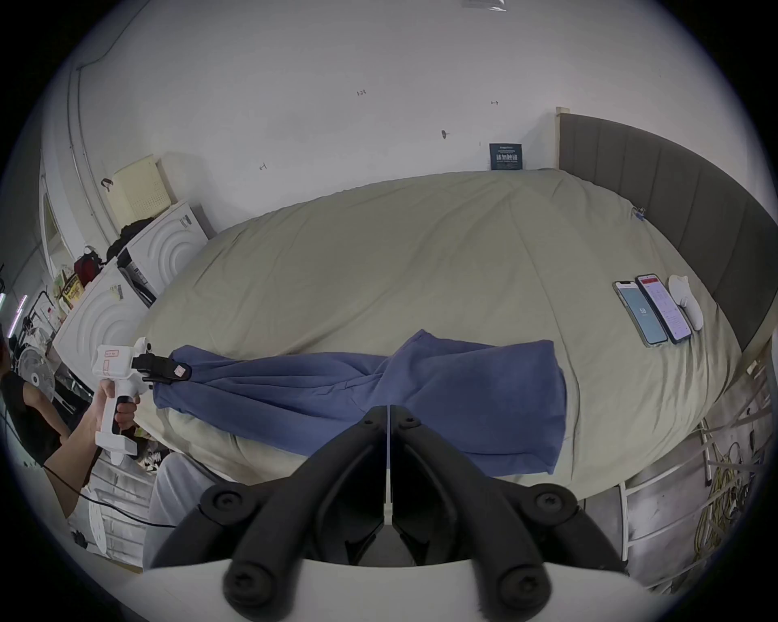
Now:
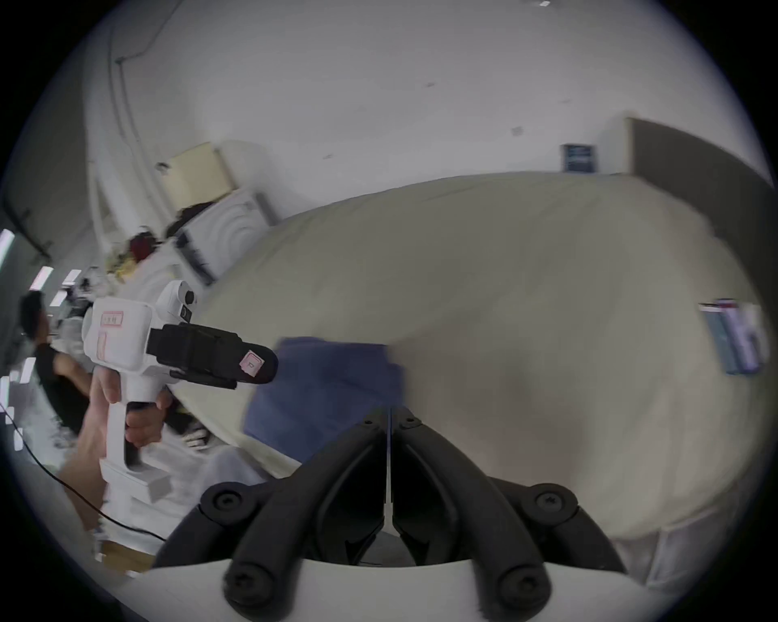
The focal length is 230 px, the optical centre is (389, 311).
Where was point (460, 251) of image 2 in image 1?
[366, 254]
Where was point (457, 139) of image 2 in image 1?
[381, 147]
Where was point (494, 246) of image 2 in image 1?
[396, 247]
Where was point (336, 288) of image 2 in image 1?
[259, 297]
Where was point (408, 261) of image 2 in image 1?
[320, 267]
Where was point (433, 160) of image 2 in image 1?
[359, 168]
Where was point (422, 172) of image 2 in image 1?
[348, 180]
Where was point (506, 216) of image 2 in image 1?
[414, 218]
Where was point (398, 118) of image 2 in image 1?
[326, 129]
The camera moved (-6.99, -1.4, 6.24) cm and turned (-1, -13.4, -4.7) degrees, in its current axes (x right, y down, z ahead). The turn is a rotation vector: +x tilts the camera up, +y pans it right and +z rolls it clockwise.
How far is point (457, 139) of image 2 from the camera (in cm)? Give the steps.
Same point in image 1: (381, 147)
Lens distortion: too large to triangulate
Estimated depth ≈ 85.3 cm
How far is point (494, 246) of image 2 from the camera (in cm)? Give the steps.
Same point in image 1: (396, 247)
Lens distortion: too large to triangulate
Estimated depth ≈ 43.0 cm
